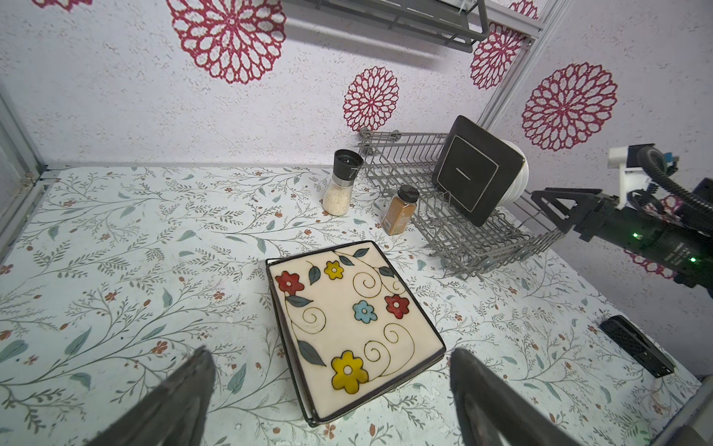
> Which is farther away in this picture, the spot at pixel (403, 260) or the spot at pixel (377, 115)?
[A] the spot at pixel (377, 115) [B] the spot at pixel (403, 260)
A
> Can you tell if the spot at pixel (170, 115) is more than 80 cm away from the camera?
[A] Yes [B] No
B
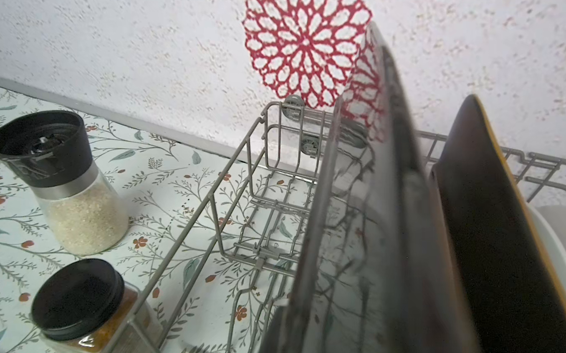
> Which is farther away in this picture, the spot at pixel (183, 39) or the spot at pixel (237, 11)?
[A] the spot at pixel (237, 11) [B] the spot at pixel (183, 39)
B
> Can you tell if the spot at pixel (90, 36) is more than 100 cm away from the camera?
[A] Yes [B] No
B
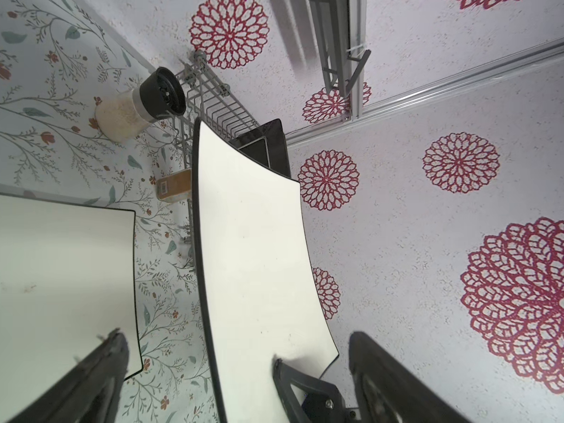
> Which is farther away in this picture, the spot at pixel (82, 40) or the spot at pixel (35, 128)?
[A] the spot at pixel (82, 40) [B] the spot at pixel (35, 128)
A
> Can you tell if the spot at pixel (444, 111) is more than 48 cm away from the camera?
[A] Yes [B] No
A
